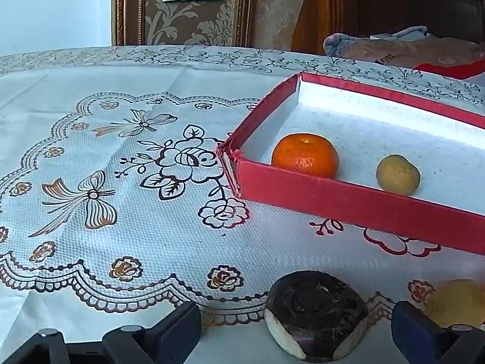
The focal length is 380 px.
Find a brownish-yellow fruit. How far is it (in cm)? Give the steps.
Location: (397, 175)
Endpoints: (380, 162), (414, 191)
Size in the image = √((414 − 380)² + (191 − 162)²) = 45 px
Physical size ≈ 3.1 cm
Depth = focal length × physical size ÷ size in the image = 380 × 3.1 ÷ 45 = 26.2 cm
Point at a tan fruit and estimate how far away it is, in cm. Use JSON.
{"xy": [456, 301], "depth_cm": 16.7}
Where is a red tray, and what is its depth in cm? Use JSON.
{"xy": [482, 169], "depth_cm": 32.6}
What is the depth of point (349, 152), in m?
0.313
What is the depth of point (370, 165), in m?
0.301
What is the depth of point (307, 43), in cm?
116.0
